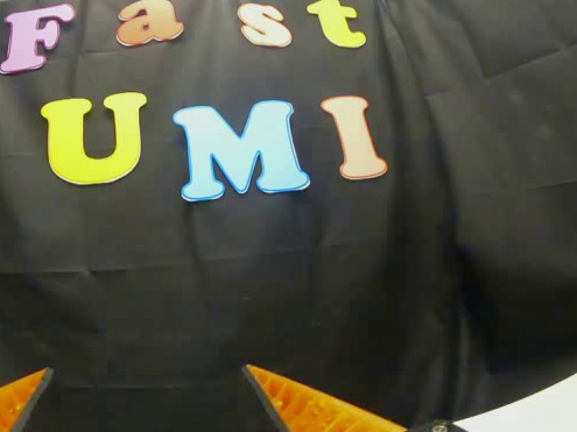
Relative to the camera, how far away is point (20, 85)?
87.6cm

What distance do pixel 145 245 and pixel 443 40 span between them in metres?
1.27

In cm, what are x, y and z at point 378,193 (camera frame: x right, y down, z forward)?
(28.4, -7.6, 117.3)

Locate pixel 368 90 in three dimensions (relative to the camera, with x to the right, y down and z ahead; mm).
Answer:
(300, -474, 1230)

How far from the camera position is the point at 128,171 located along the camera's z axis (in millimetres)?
955

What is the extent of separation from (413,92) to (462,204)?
0.45 metres

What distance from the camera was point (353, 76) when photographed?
48.24 inches

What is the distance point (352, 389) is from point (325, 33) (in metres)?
1.35

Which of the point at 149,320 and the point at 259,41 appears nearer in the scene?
the point at 149,320

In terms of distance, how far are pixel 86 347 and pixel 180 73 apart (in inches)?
37.38

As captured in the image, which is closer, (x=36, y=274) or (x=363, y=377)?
(x=36, y=274)

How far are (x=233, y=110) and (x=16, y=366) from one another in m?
1.05

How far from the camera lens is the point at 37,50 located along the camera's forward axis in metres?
0.91

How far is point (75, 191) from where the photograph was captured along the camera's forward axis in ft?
2.93

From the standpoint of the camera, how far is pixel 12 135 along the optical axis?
33.22 inches

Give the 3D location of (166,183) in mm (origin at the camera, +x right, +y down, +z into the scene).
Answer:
(-324, -102, 982)

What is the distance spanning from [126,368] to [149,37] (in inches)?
45.22

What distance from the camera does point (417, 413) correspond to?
109.3 cm

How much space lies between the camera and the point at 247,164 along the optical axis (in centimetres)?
106.2

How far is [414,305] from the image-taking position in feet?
3.78

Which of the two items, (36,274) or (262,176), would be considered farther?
(262,176)
